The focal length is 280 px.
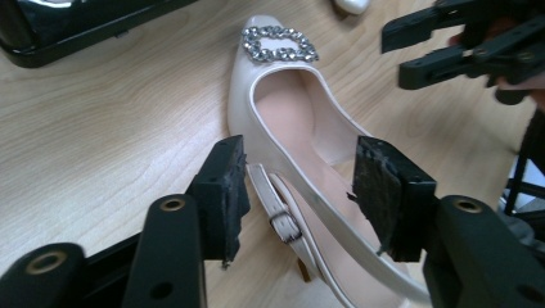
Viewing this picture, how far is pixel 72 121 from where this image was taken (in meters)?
0.18

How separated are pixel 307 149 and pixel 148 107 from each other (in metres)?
0.12

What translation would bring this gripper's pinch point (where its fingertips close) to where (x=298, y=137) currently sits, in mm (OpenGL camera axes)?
(12, 21, -116)

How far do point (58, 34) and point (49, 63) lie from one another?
0.068ft

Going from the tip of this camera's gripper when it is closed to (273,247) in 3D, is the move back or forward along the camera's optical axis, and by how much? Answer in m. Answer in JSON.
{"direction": "forward", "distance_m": 0.085}

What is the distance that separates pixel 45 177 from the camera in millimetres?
164

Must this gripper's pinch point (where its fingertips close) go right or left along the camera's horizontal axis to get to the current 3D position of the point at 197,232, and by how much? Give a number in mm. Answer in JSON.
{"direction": "left", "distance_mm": 26}

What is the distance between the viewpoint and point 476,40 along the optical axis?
22.5cm

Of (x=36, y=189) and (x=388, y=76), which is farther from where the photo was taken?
(x=388, y=76)

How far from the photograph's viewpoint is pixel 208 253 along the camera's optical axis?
0.08m

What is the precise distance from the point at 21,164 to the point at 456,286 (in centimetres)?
21.4

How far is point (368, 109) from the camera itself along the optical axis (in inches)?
11.11

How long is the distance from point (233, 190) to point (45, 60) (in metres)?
0.18

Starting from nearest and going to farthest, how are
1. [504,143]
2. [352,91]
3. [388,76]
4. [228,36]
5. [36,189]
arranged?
[36,189] → [228,36] → [352,91] → [388,76] → [504,143]

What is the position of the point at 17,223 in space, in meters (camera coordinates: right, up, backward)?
(-0.140, -0.038, -0.152)

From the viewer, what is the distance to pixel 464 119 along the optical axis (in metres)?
0.34

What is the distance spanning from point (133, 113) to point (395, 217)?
183 mm

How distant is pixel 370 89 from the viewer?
29.5cm

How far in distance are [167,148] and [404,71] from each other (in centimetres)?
17.2

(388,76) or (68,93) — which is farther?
(388,76)

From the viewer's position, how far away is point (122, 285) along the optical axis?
6.3 cm

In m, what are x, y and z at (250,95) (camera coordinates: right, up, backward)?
(-0.015, 0.038, -0.180)

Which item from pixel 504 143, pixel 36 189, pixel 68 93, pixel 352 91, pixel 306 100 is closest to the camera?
pixel 36 189

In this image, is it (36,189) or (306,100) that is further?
(306,100)

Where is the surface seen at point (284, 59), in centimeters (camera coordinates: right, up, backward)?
(0.9, 6.9, -20.4)

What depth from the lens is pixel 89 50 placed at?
0.20 meters

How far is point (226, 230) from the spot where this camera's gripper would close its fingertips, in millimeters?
45
